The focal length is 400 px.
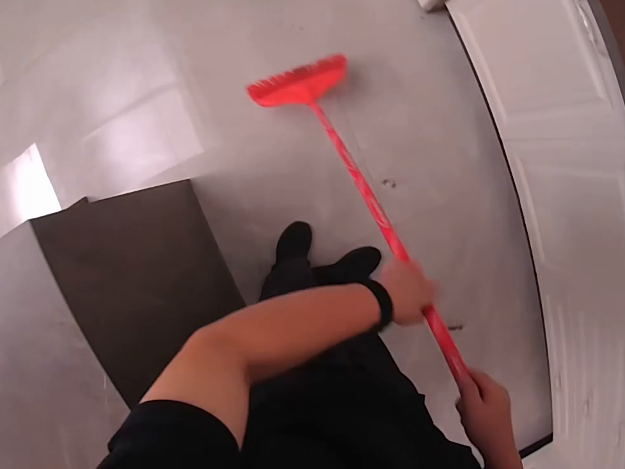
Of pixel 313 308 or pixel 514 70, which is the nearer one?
pixel 313 308

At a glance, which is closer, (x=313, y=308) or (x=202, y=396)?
(x=202, y=396)

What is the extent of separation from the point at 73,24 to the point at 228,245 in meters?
1.04

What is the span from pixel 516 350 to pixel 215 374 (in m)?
1.65

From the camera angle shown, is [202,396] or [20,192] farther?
[20,192]

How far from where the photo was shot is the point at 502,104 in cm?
113.0

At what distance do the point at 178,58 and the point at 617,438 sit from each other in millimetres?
2065

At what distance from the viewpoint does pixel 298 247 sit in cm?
135.3

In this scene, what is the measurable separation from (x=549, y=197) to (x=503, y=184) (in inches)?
10.37

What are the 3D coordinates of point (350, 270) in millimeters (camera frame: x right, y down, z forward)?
(136, 128, 1399)

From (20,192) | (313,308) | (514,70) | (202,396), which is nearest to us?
(202,396)

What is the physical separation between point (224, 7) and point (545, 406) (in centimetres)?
214.9

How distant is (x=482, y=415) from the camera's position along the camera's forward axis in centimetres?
43.7

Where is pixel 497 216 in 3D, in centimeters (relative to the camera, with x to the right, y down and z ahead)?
(70.7, -6.4, 139.1)

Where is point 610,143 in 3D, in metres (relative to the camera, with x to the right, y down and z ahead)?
(0.705, -0.207, 0.716)

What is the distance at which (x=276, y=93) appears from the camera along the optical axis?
1.12 m

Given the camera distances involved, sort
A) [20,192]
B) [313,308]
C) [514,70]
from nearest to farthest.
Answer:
1. [313,308]
2. [514,70]
3. [20,192]

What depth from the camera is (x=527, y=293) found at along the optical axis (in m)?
1.43

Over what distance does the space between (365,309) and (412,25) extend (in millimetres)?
1206

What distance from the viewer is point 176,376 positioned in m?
0.30

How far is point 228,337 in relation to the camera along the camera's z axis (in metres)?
0.36

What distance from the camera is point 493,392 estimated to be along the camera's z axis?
0.46m

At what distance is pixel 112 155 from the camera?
4.270 ft
